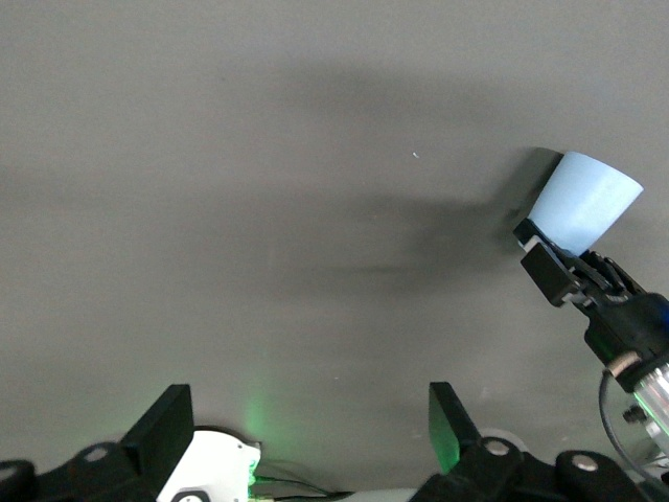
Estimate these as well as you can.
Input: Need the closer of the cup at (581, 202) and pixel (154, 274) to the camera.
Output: Should be the cup at (581, 202).
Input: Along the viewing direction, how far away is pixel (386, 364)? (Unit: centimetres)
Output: Depth: 58.6 centimetres.
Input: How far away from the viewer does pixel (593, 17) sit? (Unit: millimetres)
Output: Around 354 millimetres.
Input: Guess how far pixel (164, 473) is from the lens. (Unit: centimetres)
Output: About 12.8 centimetres from the camera.
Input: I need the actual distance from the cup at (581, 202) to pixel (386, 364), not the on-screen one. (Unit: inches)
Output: That's roughly 13.1 inches.
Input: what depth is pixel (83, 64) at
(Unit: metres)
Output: I'd say 0.324 metres.
